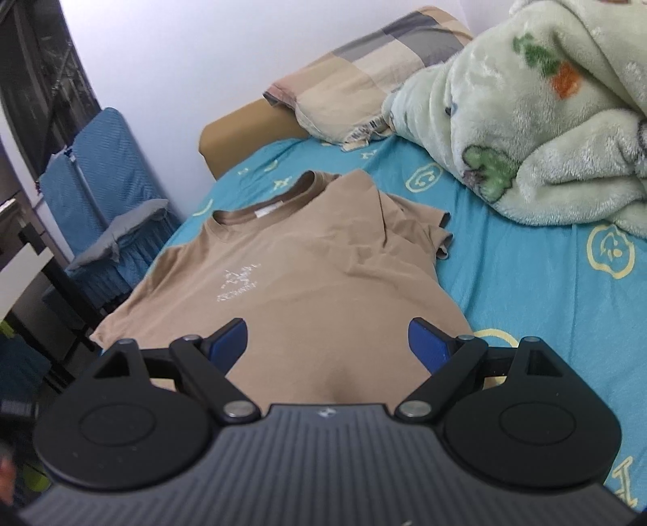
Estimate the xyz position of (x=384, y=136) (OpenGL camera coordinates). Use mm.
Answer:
(142, 271, -705)

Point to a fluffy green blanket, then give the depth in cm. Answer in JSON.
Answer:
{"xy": [526, 121], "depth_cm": 24.1}

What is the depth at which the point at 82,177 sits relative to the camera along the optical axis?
111.9 cm

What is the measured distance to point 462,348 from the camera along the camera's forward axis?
0.080 metres

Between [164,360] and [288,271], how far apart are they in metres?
0.269

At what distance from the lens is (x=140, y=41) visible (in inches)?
32.65

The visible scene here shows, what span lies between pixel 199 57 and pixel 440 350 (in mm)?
1219

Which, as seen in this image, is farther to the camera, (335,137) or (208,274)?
(335,137)

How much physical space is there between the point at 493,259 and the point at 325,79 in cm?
71.0

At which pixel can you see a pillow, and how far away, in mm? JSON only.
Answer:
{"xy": [364, 85], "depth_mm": 724}

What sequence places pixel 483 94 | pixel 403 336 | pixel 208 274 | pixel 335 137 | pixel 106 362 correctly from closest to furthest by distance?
pixel 106 362
pixel 403 336
pixel 483 94
pixel 208 274
pixel 335 137

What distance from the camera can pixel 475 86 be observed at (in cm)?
28.1

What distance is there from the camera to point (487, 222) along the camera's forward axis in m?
0.323

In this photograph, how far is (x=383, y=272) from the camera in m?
0.285

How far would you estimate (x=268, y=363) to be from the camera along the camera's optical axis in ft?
0.827

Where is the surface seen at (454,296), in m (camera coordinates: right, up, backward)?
(0.119, -0.047, -0.263)

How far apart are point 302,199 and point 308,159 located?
11.65 inches

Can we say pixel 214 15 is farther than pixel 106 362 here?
Yes

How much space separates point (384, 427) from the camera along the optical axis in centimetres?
5.1
